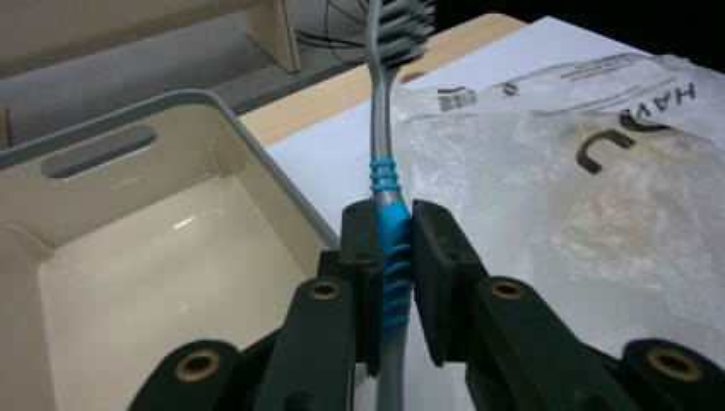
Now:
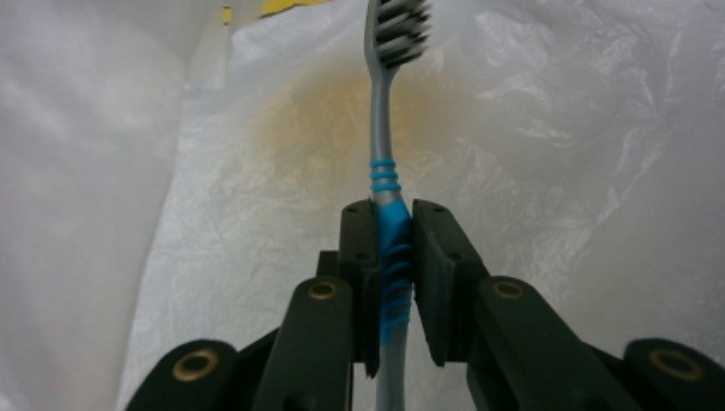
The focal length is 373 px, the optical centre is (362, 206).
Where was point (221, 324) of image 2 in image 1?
hidden
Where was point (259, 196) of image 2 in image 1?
[546, 239]
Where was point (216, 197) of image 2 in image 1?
[515, 231]
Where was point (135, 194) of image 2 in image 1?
[457, 213]
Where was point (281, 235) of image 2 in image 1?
[566, 267]
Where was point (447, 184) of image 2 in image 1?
[679, 270]
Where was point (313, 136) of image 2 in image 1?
[579, 214]
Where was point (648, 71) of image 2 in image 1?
out of view
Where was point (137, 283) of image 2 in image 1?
hidden
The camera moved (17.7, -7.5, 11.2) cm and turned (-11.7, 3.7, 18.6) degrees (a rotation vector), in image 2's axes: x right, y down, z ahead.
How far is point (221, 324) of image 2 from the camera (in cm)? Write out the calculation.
Same point in image 1: hidden, so can't triangulate
Depth by eye: about 16.7 cm
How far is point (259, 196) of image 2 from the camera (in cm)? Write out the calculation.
Same point in image 1: (546, 239)
Lens distortion: small
With the camera's turn undone = (546, 239) rotated by (11.7, -3.7, -18.6) degrees = (509, 108)
Disparity in x = 509 - 259 = 250 px
Pixels from centre = 509 - 362 = 147 px
Depth = (focal length * move right - pixels from centre * move ahead) / disparity = (373 * 17.7 - 147 * 11.2) / 250 = (6602.1 - 1646.4) / 250 = 4955.7 / 250 = 19.8 cm
